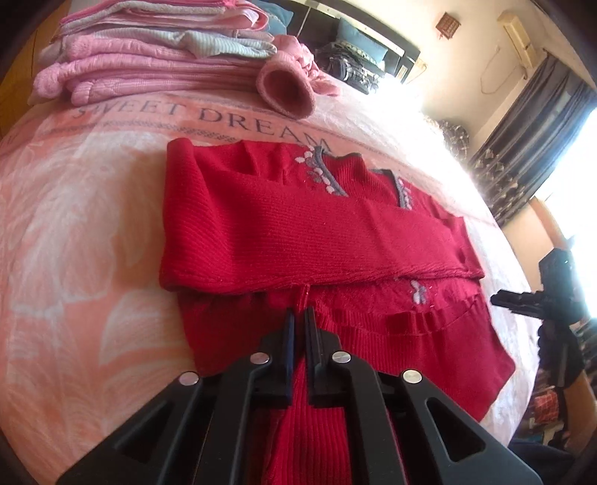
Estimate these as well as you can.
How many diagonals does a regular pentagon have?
A regular pentagon has five diagonals.
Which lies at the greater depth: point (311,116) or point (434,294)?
point (311,116)
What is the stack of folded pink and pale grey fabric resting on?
It is resting on the bed, on top of the printed bedsheet.
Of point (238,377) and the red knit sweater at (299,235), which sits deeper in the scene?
red knit sweater at (299,235)
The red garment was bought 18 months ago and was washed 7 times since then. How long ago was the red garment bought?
It was bought 18 months ago.
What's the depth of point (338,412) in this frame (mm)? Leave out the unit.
119
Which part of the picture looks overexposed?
The window area at the right edge is overexposed by bright light.
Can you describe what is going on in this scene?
A gripper with black jaws is reaching over a bed where a red knitted garment is partly folded. Folded pink and pale grey fabrics are stacked behind it, and another black gripper held by someone is visible at the right. The room also has a dark headboard and dark patterned curtains.
